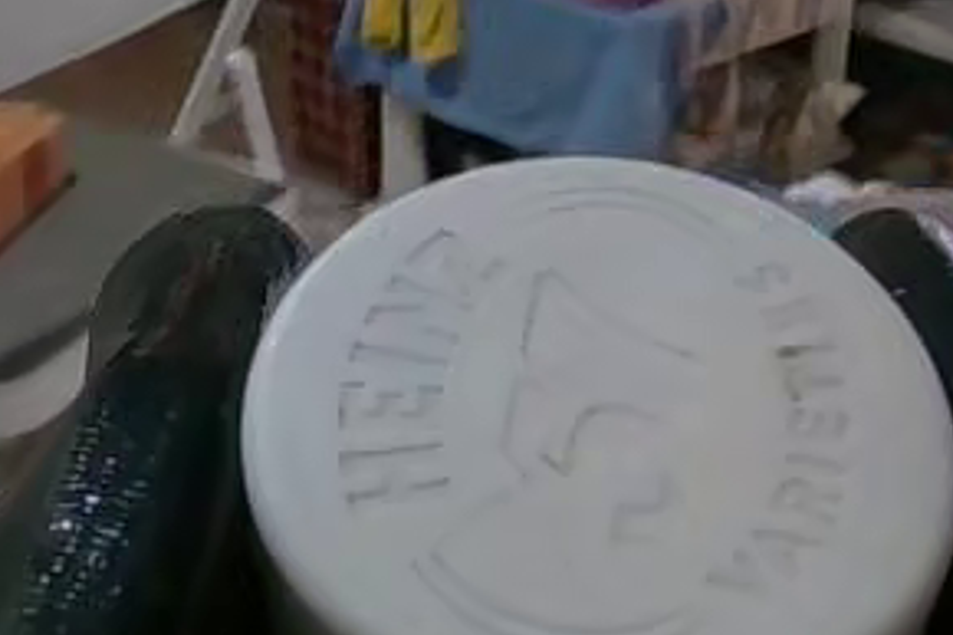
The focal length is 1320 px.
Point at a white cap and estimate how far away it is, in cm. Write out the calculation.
Location: (599, 445)
Opposite edges: (281, 602), (949, 431)
Apparent size = √((949 − 281)² + (602 − 431)²) = 690 px
True size ≈ 3.5 cm
Depth = focal length × true size / apparent size = 1320 × 3.5 / 690 = 6.7 cm
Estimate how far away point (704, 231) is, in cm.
7.7
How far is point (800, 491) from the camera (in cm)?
6.4
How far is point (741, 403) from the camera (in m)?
0.068
